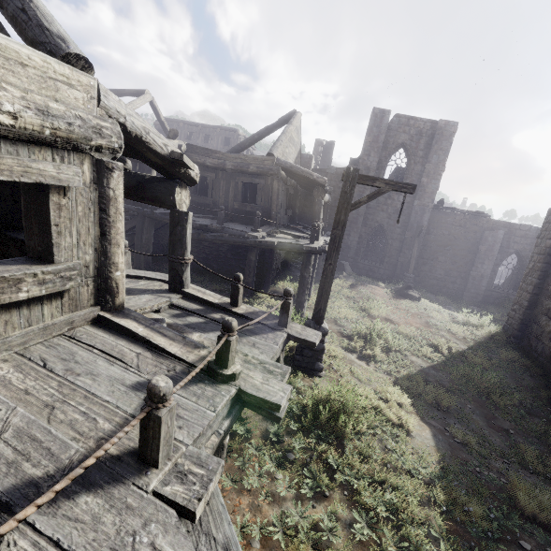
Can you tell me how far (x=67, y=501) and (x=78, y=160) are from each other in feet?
11.1

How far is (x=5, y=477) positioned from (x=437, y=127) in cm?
2612

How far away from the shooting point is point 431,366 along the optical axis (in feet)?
32.7

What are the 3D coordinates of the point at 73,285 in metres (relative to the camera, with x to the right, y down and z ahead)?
(-2.51, 0.13, 3.78)

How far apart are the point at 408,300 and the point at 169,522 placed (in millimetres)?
15971

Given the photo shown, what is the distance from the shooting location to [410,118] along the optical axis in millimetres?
21605

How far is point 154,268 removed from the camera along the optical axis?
13.0 m

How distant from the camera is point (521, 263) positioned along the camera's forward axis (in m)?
22.0

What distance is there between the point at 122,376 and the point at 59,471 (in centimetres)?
124

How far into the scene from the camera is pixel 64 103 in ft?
10.7

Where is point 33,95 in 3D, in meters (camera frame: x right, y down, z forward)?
(-2.35, -1.75, 2.97)

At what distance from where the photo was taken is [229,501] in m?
3.77

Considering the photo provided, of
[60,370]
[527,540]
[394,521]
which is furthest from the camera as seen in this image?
[527,540]

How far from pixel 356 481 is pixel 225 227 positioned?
951cm

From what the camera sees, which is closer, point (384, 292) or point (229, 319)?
point (229, 319)

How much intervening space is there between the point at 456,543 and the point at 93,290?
581 centimetres

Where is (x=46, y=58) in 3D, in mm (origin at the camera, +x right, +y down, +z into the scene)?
(-2273, -2156, 3037)

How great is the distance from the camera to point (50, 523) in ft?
6.26

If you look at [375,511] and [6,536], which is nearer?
[6,536]

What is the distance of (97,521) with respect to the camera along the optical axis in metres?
1.98

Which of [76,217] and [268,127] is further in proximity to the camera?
[268,127]

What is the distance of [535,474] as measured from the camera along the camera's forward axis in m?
6.02

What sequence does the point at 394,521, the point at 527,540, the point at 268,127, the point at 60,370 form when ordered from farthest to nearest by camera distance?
1. the point at 268,127
2. the point at 527,540
3. the point at 394,521
4. the point at 60,370
